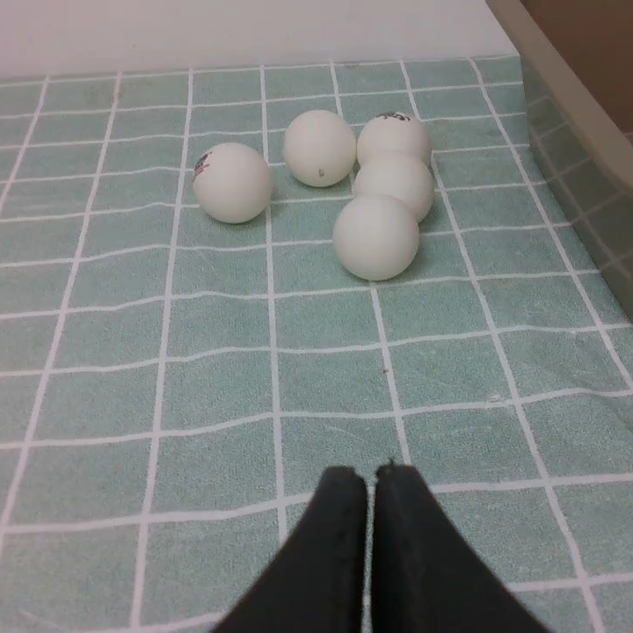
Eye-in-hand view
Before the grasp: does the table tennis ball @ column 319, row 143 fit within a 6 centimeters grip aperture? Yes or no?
Yes

